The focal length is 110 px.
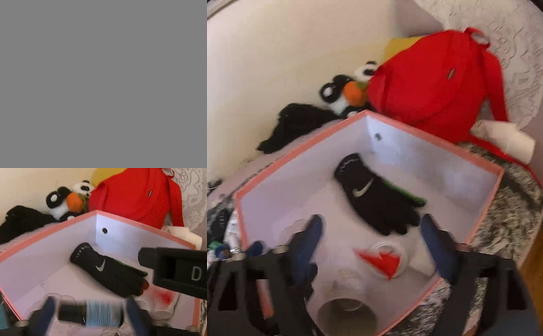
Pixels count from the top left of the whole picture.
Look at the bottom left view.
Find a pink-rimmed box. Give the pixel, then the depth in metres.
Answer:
[50, 228], 0.243 metres

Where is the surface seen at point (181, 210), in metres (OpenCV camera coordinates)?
(0.350, -0.193, 0.436)

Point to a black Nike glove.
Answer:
(108,271)

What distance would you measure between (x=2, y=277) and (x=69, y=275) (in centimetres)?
16.7

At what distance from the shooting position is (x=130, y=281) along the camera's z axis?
0.940 ft

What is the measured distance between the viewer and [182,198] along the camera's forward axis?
45.5cm

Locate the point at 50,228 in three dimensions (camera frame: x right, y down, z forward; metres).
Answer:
(-0.114, -0.053, 0.242)

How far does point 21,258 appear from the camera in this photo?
19.4 cm

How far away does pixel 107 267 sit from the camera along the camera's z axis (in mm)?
316

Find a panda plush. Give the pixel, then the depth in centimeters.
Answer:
[67,199], 52.7 centimeters

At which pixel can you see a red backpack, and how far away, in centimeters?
(136,194), 45.0 centimeters

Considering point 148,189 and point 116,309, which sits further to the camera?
point 148,189

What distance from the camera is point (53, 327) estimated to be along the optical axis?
18.1 centimetres

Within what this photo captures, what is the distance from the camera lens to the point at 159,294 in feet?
0.832

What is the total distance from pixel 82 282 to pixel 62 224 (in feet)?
0.479

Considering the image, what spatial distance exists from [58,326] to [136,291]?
0.619ft

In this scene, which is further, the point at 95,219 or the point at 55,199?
the point at 55,199

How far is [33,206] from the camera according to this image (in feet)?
1.789

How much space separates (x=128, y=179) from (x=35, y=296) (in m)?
0.561

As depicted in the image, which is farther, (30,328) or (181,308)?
(181,308)

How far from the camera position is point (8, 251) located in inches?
6.54
